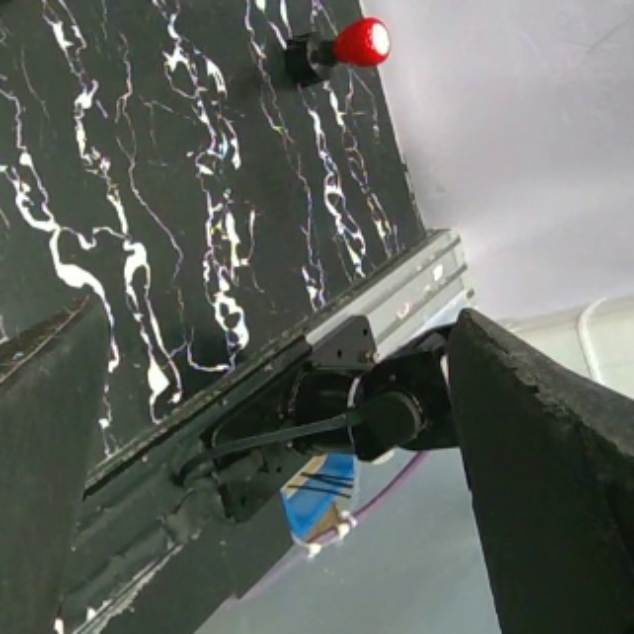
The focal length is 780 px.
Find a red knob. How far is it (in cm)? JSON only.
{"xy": [362, 46], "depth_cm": 57.3}
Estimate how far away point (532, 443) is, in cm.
9.8
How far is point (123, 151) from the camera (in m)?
0.475
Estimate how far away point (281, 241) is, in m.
0.583
